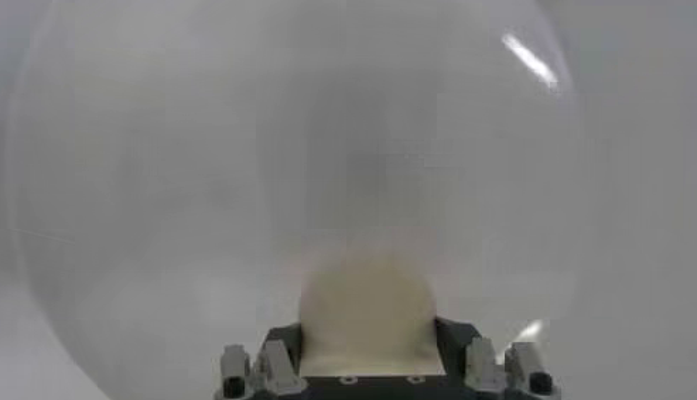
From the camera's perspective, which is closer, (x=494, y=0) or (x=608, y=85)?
(x=494, y=0)

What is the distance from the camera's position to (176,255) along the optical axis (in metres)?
0.249

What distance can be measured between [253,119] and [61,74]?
0.091 metres

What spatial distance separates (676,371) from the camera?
1.134 feet

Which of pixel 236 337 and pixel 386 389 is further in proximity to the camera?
pixel 236 337

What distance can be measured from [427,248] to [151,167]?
0.164 m

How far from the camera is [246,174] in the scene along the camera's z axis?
25.7 centimetres

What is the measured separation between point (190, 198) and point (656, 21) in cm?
33.0

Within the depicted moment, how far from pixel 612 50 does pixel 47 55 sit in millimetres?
333

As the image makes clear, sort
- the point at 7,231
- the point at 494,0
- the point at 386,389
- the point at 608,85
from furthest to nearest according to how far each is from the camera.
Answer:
the point at 608,85 > the point at 494,0 > the point at 7,231 > the point at 386,389

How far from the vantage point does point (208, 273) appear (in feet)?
0.833

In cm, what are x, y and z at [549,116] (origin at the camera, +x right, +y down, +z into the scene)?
(12.3, -5.1, 28.9)

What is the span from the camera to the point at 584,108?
0.312 metres

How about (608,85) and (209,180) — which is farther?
(608,85)

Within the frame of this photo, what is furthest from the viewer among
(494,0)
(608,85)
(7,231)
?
(608,85)

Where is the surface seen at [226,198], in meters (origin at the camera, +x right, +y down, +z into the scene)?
(-0.066, 0.000, 0.254)

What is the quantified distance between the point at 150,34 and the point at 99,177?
75 mm

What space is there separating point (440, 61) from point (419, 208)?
0.087 m

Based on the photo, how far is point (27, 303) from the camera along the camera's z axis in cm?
23.5

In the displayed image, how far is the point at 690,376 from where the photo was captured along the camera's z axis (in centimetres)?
34.9

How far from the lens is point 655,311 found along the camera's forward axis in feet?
1.106

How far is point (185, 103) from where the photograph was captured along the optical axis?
246mm

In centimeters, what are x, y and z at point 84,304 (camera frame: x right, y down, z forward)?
(-13.2, 5.2, 22.8)
